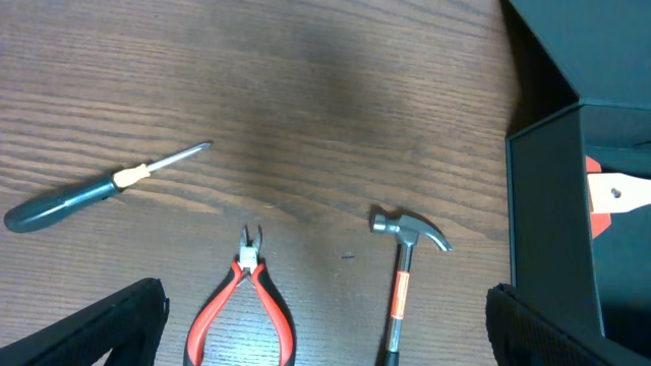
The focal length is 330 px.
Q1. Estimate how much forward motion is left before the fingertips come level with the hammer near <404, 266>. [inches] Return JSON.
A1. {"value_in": 5.3}

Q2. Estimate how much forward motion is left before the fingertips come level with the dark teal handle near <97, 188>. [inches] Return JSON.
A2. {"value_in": 5.7}

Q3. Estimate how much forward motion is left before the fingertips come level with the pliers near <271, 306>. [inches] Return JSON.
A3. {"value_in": 4.2}

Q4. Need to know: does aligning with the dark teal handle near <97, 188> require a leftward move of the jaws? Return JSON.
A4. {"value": true}

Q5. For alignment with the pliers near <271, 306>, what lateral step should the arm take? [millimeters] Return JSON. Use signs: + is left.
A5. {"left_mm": 41}

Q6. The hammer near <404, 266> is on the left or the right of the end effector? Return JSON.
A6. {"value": "right"}

